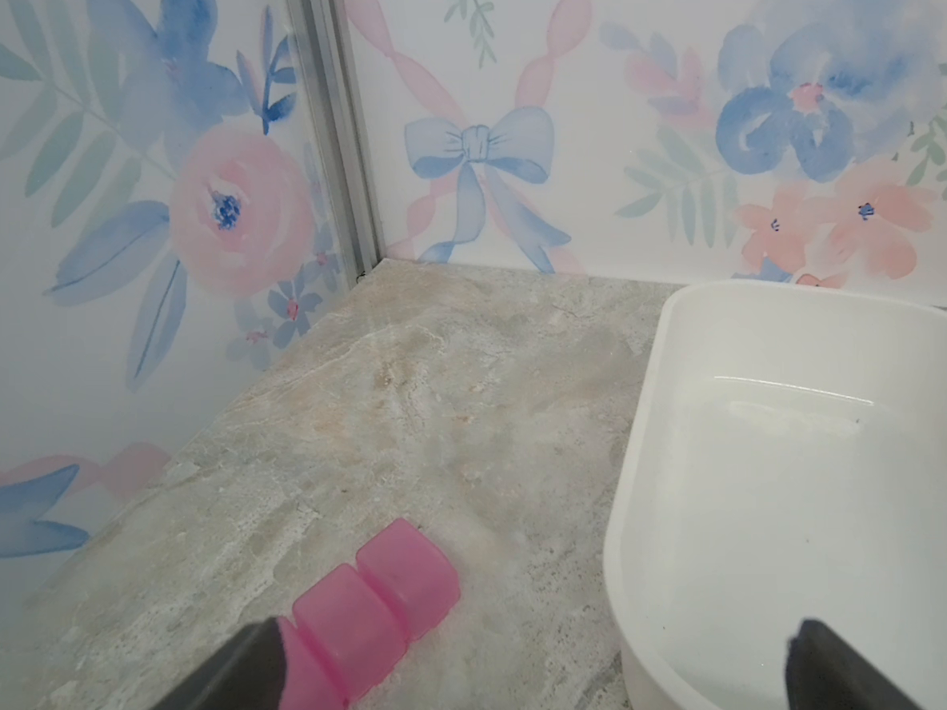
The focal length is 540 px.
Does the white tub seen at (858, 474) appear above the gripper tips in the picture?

Yes.

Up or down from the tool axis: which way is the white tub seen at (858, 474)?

Move down.

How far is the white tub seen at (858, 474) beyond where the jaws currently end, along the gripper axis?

Close to 15.6cm.

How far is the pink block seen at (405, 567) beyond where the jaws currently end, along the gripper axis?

Close to 10.0cm.

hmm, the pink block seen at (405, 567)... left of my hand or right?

Going by the photo, left.

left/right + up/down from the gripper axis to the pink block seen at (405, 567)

Shift 5.1cm left and 9.1cm down.

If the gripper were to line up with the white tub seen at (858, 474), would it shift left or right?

I'd say right.

